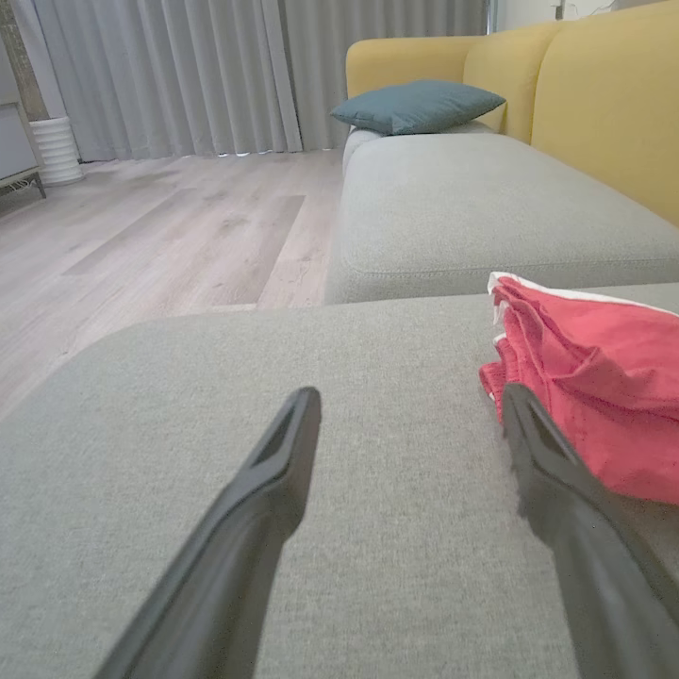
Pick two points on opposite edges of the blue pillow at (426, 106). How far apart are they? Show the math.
Real size ≈ 64.9 cm
Endpoints: (332, 111), (503, 102)
Size in the image = sqrt((503 - 332)^2 + (111 - 102)^2) = 171 px
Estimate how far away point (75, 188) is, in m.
2.700
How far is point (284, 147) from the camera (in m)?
3.473
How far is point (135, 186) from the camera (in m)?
2.663
